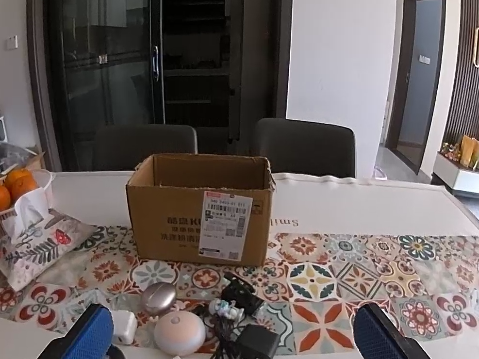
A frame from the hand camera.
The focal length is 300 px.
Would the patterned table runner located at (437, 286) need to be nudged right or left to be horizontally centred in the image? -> left
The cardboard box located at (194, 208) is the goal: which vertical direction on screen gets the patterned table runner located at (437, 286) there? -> up
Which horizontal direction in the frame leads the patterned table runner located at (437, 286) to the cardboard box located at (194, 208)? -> left
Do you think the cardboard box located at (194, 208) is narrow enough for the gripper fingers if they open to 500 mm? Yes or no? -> Yes.
